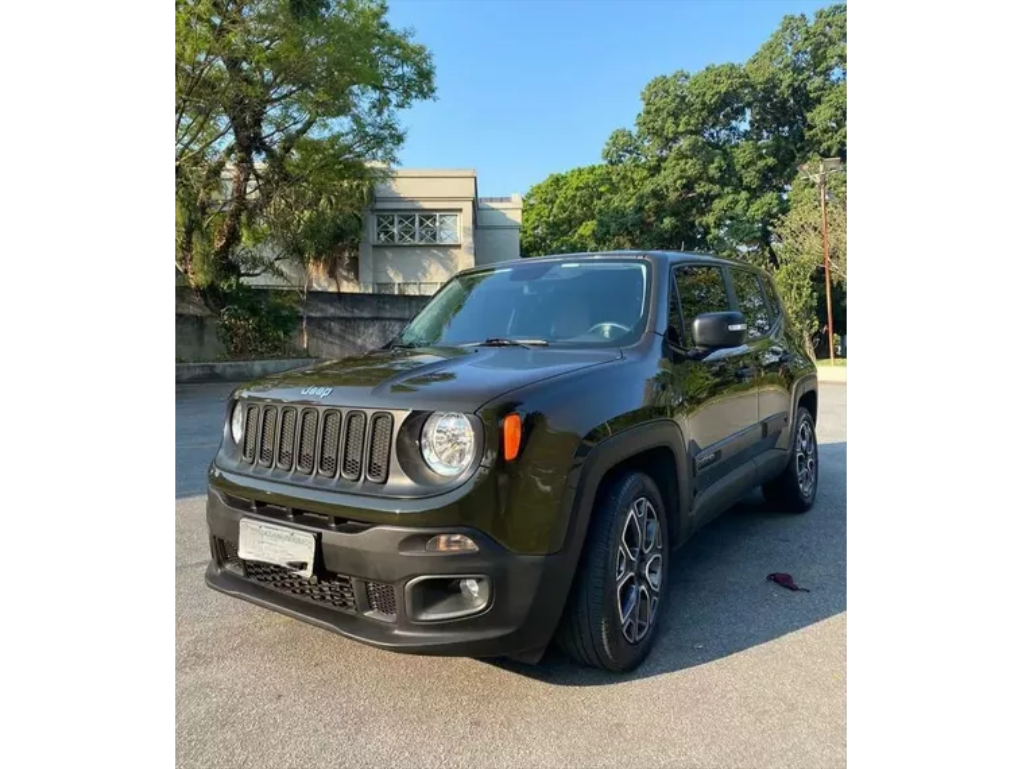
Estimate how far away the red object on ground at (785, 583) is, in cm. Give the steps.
Endpoints: (770, 573), (809, 592)
Physical size ≈ 24.0 cm
Apparent size = √((809 - 770)² + (592 - 573)²) = 43 px
Focal length ≈ 640 px
Distance = focal length × physical size / apparent size = 640 × 24.0 / 43 = 357.2 cm
